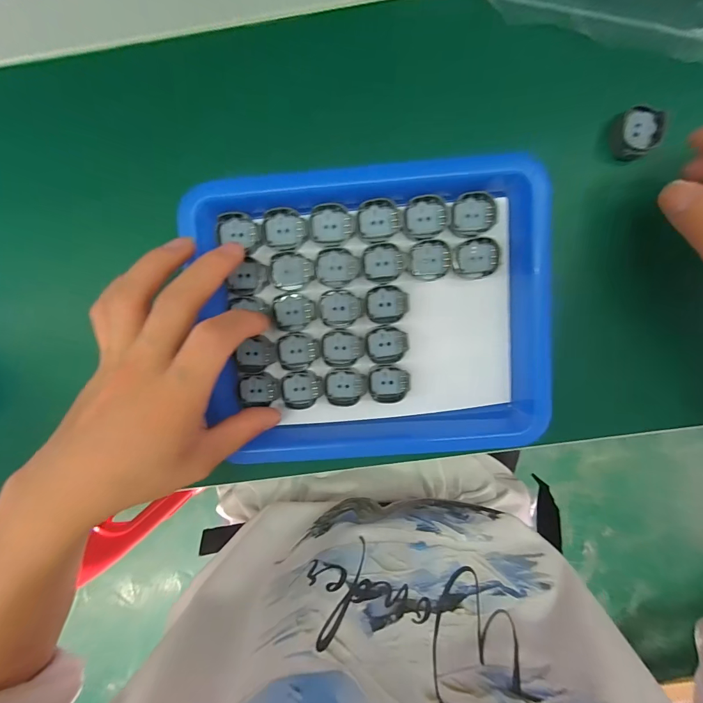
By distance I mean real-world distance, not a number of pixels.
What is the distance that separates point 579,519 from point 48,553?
54.16 inches

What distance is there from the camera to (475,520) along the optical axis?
26.8 centimetres

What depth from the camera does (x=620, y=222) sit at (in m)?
0.243

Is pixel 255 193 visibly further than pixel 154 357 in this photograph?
Yes

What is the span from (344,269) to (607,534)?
130.0 centimetres

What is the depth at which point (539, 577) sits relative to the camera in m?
0.243

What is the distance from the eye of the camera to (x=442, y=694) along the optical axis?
178 mm

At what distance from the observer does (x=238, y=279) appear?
0.233m

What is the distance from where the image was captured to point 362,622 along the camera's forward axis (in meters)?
0.200

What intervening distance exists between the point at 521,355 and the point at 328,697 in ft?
0.694

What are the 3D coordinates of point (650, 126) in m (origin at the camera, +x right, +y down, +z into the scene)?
(0.180, -0.136, 0.218)

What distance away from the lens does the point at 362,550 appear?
0.775 feet

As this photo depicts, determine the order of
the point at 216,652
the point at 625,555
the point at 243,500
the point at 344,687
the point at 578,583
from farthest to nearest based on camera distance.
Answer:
1. the point at 625,555
2. the point at 243,500
3. the point at 578,583
4. the point at 216,652
5. the point at 344,687

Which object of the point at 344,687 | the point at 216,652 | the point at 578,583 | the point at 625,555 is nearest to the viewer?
the point at 344,687

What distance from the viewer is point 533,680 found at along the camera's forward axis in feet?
0.623

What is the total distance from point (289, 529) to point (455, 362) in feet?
0.593

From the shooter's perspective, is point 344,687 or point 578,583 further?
point 578,583

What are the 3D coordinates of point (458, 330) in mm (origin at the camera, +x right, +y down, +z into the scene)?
(74, -14, 249)

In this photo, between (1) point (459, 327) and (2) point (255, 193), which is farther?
(1) point (459, 327)

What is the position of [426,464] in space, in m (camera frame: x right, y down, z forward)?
(0.071, 0.107, 0.343)

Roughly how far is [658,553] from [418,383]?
3.897ft

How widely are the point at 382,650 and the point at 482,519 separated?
0.386 ft

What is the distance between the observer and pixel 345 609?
0.204 meters
